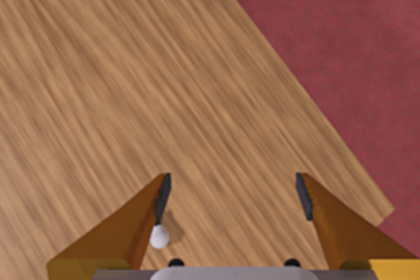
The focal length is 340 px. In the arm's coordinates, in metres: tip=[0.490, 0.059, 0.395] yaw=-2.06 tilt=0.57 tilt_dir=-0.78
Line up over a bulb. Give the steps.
Bulb: at (159, 236)
Where the gripper would land: (192, 188)
Offset right in the picture ~ -0.040 m
Offset up in the picture ~ -0.055 m
Picture right, in the arm's axes = (cos(yaw), sin(yaw)) = (cos(-2.06), sin(-2.06)) = (-0.470, -0.883)
Picture up, in the arm's axes = (-sin(yaw), cos(yaw)) = (0.883, -0.470)
Move = offset right * picture right + offset up * picture up = -0.040 * (-0.470, -0.883) + (-0.055) * (0.883, -0.470) = (-0.030, 0.061) m
Goal = tip + move = (0.490, 0.059) + (-0.030, 0.061) = (0.460, 0.120) m
Length of the move = sqrt((-0.030)**2 + 0.061**2) = 0.068 m
Lined up to begin with (within 0.02 m)? 0.068 >= 0.02, so no
